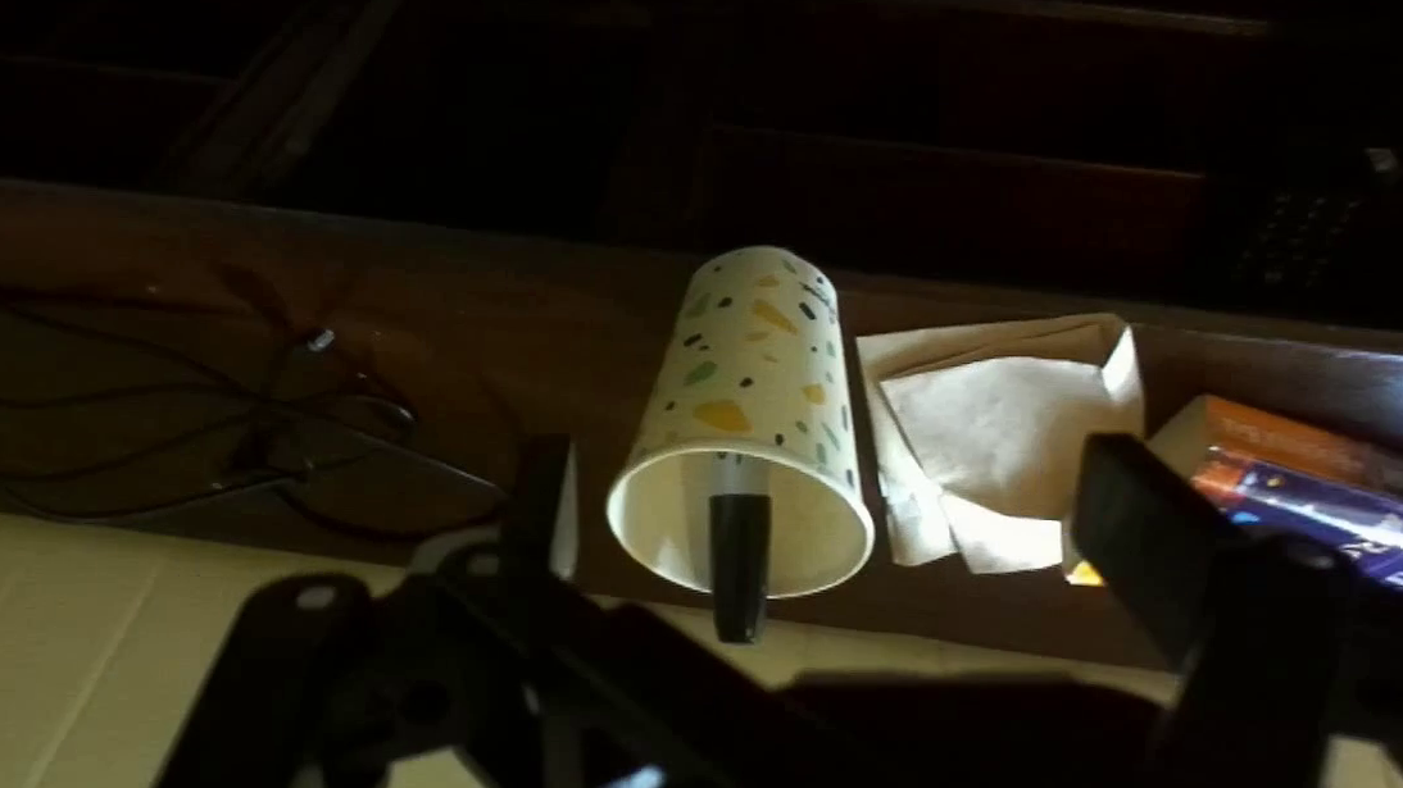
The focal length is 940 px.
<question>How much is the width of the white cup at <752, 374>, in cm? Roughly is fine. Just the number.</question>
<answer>8</answer>
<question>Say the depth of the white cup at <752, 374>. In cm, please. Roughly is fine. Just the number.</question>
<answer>31</answer>
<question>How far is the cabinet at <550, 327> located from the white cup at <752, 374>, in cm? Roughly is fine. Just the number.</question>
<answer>14</answer>
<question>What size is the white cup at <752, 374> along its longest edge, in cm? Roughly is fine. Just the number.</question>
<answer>14</answer>
